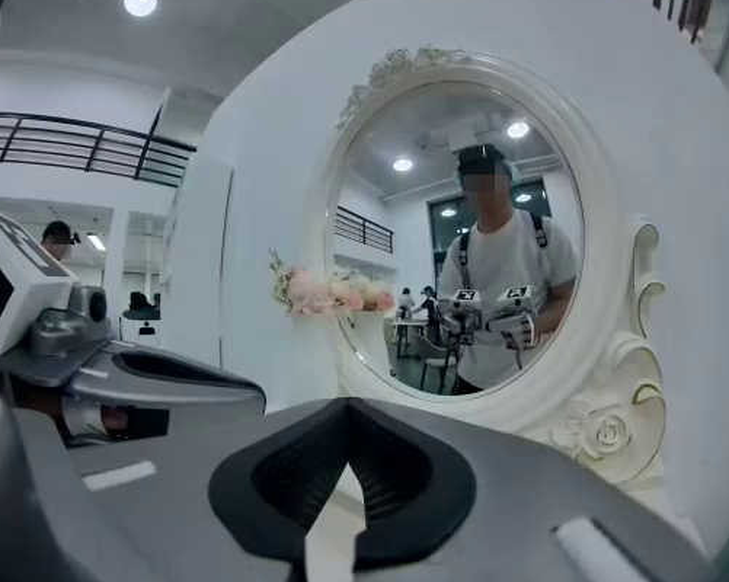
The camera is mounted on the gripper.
**What's the range from the camera to the surface at (163, 395)?
[a] 7.0 cm [b] 13.1 cm**
a

**How much is the distance from the surface at (252, 364) to the surface at (277, 379)?
[a] 9.8 cm [b] 18.4 cm**
b

**camera to the surface at (307, 358) distance pls
[a] 33.6 cm [b] 66.5 cm**
a

**Find the depth of the surface at (217, 195).
[a] 191.4 cm [b] 371.0 cm [c] 98.7 cm [d] 50.9 cm**
c

